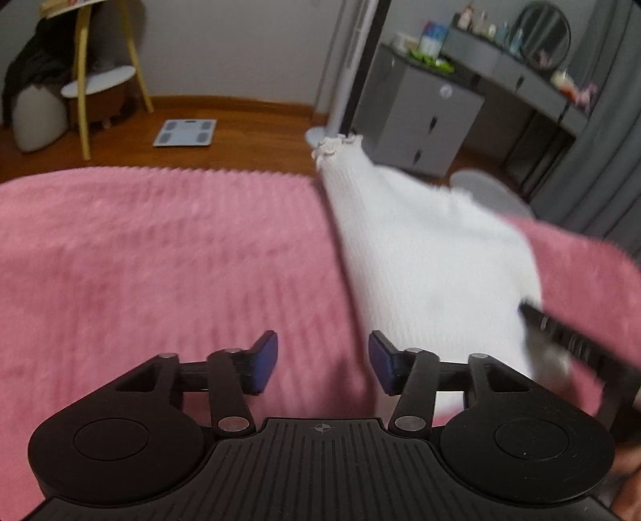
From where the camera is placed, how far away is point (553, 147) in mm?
1312

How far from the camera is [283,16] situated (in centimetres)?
104.4

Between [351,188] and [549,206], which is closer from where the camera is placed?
[351,188]

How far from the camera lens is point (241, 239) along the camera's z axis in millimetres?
241

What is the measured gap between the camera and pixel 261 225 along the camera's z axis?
0.837 ft

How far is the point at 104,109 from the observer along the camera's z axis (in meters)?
1.035

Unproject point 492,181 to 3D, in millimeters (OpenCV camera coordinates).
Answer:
(1040, -506, 1586)

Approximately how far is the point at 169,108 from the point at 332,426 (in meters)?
1.730

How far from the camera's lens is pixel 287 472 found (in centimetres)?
4.7

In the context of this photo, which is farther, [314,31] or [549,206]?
[549,206]

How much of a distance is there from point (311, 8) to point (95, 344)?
152.2 centimetres

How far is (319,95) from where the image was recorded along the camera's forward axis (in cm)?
138.7

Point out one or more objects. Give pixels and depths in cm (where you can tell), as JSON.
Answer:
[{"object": "white ribbed garment", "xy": [424, 261]}, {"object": "pink fleece blanket", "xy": [160, 261], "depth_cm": 21.1}]

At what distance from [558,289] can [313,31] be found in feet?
4.761

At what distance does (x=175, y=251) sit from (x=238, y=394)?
0.591ft

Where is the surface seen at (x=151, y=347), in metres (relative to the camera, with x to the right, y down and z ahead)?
(-0.113, 0.055, 0.171)

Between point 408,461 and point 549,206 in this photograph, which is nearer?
point 408,461

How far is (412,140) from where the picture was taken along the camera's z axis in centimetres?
117.5
